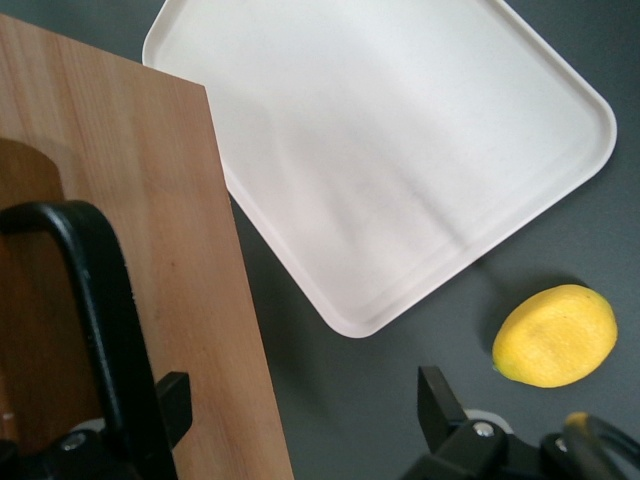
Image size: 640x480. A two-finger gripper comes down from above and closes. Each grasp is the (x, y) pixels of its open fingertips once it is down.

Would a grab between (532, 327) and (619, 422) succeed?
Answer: No

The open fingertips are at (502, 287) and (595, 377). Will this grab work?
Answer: Yes

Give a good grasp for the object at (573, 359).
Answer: [[508, 284], [588, 378]]

